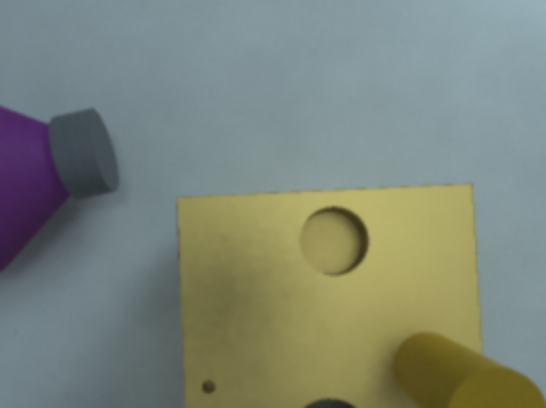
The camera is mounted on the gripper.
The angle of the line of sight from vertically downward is 5°.
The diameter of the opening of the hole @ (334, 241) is 2.1 centimeters.
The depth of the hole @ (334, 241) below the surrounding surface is 2.2 centimeters.
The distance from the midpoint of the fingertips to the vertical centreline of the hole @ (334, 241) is 4.0 centimeters.
